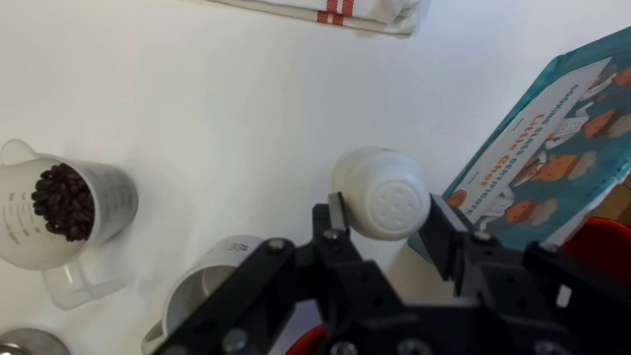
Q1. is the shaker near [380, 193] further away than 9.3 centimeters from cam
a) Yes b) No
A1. a) Yes

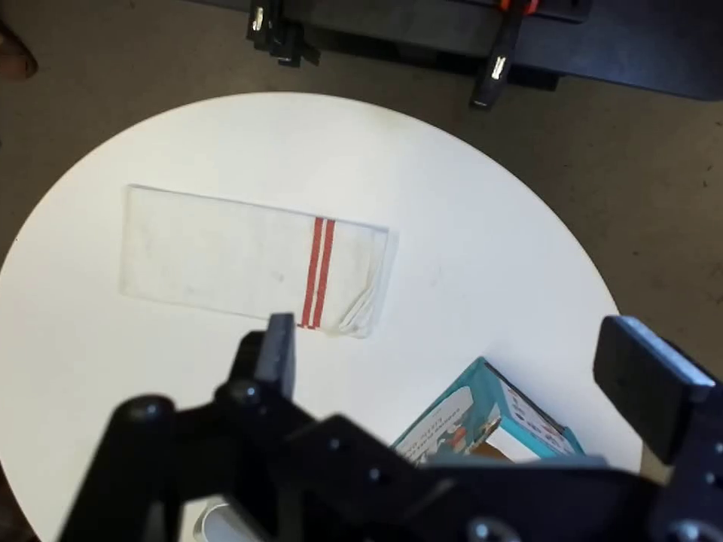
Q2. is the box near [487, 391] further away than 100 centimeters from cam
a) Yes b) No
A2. b) No

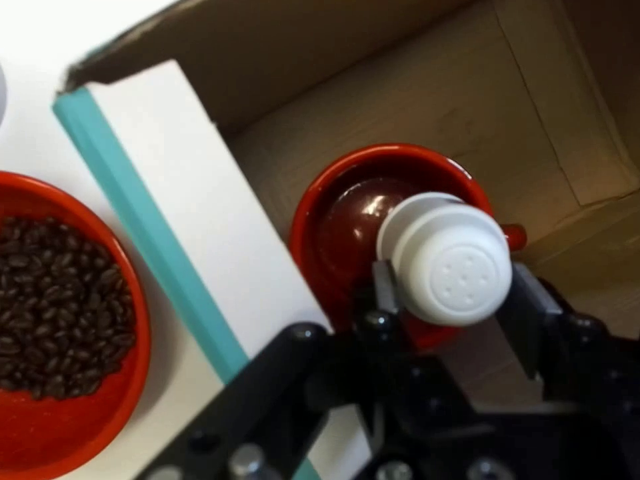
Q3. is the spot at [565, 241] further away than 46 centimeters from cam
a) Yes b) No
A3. b) No

